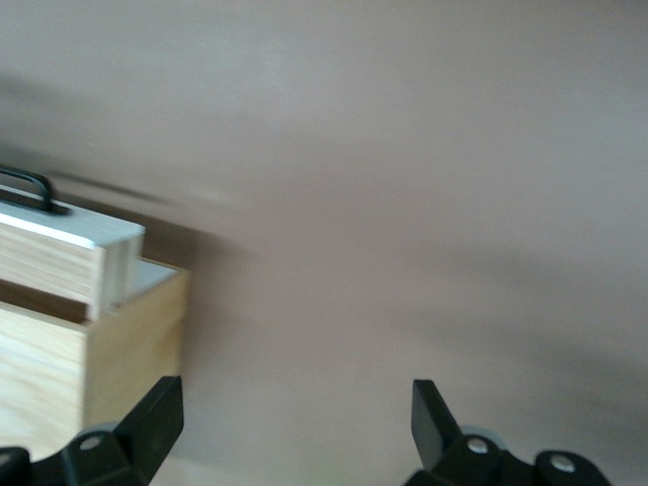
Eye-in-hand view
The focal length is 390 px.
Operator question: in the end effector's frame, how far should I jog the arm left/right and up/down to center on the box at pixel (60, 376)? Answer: Left by 0.256 m / down by 0.099 m.
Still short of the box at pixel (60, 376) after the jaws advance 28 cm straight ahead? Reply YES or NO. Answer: NO.
